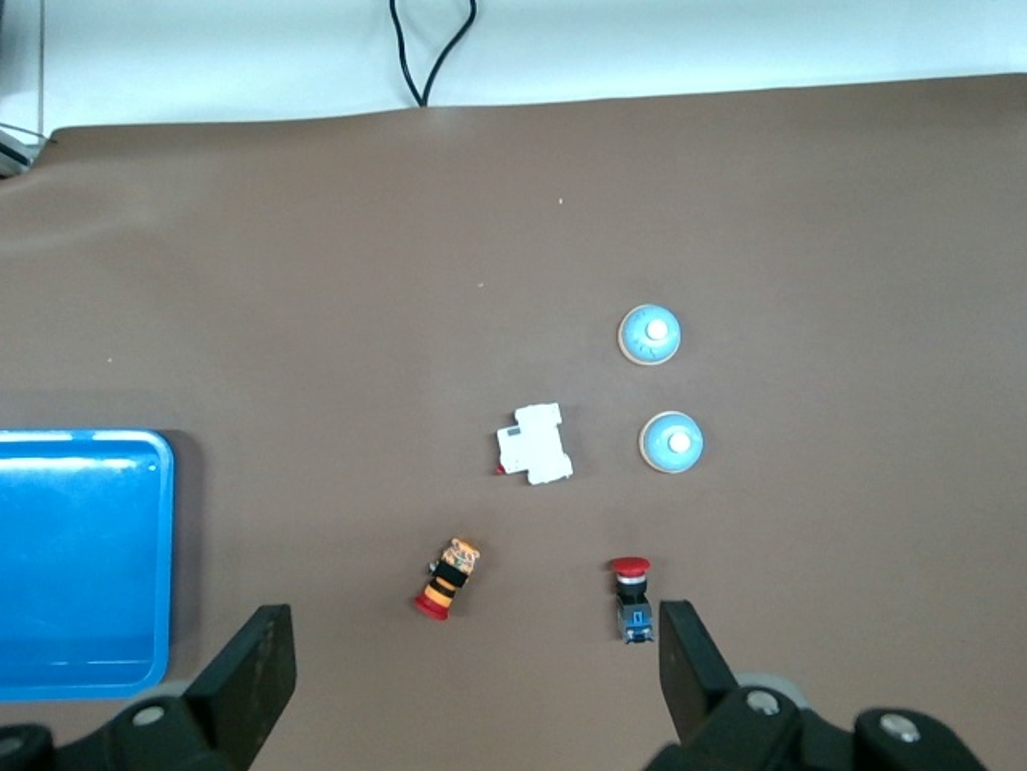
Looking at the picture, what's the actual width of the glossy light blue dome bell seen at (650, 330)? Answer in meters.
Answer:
I'd estimate 0.064 m.
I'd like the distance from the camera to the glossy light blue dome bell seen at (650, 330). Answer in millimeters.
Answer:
630 mm.
